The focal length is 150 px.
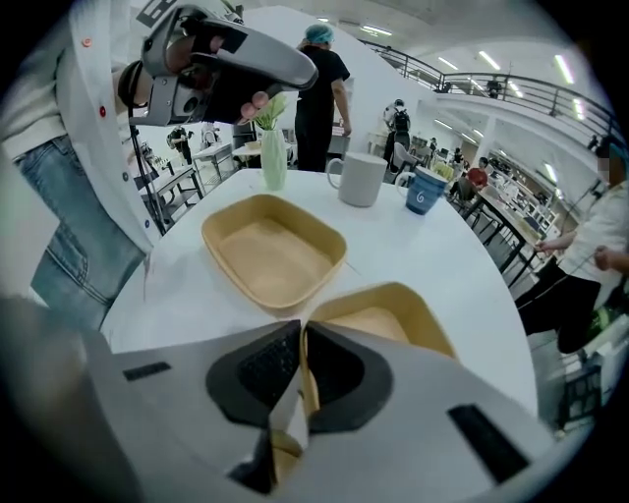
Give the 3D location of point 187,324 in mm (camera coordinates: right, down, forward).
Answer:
(-124, 79, 121)

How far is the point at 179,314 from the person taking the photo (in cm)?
12.6

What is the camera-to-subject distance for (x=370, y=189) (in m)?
0.25

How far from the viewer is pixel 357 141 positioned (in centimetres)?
280.0

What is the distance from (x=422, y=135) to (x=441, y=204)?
4576 mm

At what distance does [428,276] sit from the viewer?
0.17 metres

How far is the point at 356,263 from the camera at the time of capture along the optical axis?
7.34 inches

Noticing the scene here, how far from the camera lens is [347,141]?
8.904 feet

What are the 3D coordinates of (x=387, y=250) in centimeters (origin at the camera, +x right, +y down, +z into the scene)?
(12.2, 0.0, 20.6)

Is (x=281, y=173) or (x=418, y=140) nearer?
(x=281, y=173)

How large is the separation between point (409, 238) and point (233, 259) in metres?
0.28

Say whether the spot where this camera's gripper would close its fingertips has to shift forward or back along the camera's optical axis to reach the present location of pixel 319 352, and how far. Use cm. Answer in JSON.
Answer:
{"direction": "back", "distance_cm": 2.0}

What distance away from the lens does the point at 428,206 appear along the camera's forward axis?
26.2 cm

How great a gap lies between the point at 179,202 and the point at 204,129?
1.90 meters

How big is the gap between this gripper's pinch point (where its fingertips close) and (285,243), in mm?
114

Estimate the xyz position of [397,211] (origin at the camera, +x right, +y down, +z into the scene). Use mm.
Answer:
(196, -82, 284)

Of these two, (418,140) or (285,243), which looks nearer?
(285,243)

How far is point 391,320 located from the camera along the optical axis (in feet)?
0.47

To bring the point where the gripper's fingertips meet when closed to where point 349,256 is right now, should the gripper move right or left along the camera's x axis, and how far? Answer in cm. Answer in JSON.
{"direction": "right", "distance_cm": 6.5}

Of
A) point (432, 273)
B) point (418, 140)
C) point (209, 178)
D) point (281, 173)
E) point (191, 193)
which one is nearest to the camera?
point (432, 273)

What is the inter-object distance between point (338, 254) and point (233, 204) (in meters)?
0.16

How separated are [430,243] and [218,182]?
2.83 m

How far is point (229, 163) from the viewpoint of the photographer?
241.5 cm

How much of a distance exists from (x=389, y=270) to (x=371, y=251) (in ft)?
0.12

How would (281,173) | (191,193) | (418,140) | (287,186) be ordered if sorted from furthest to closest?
(418,140) > (191,193) > (287,186) > (281,173)

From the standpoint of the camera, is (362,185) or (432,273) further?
(362,185)

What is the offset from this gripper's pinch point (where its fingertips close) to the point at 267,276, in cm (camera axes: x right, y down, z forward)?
(-3.7, -2.2, 5.9)
